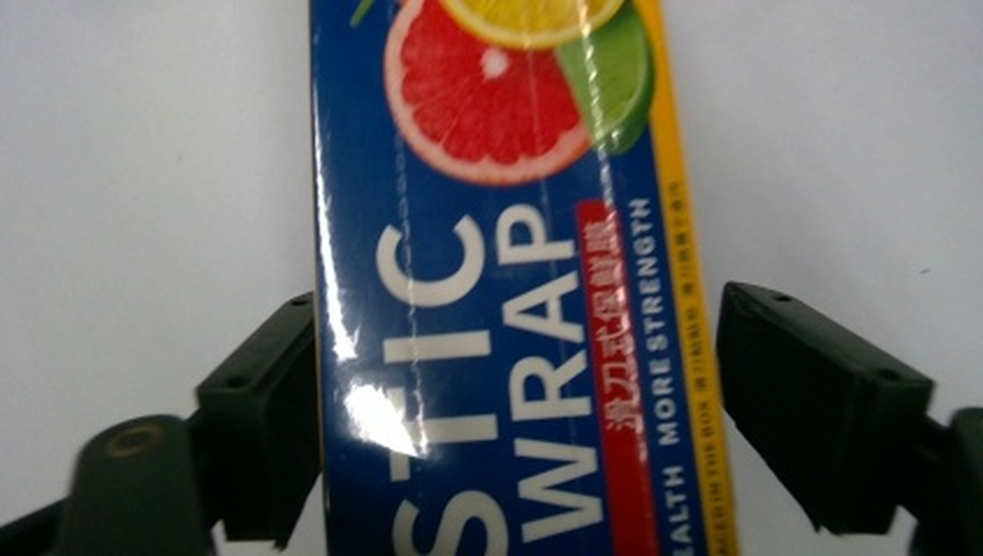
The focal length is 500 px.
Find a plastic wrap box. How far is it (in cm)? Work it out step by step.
Position in the image: (499, 348)
Endpoints: (317, 282), (698, 274)
Size in pixels = sqrt((698 - 317)**2 + (282 - 274)**2) = 381 px
Physical size ~ 5.1 cm
Depth = focal length * physical size / size in pixels = 500 * 5.1 / 381 = 6.7 cm
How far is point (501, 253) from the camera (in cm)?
6.8
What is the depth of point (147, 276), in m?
0.123
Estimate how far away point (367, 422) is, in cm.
6.7
